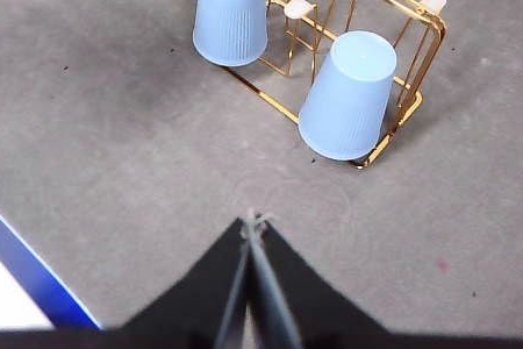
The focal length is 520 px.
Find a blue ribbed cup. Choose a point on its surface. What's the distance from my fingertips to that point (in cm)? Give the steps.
Where the fingertips would meet: pixel (255, 229), depth ≈ 13.4 cm
Blue ribbed cup: pixel (229, 36), depth ≈ 53.0 cm
Forward = object depth - fingertip depth = 53.0 - 13.4 = 39.6 cm
Right of the fingertips ≈ -2.6 cm
Down from the fingertips ≈ -11.9 cm
Distance = √(forward² + right² + down²) = √(39.6² + (-2.6)² + (-11.9)²) = 41.4 cm
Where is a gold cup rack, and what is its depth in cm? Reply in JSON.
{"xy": [421, 13], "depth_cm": 45.7}
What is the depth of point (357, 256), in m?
0.500
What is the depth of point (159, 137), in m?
0.555
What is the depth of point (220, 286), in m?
0.092
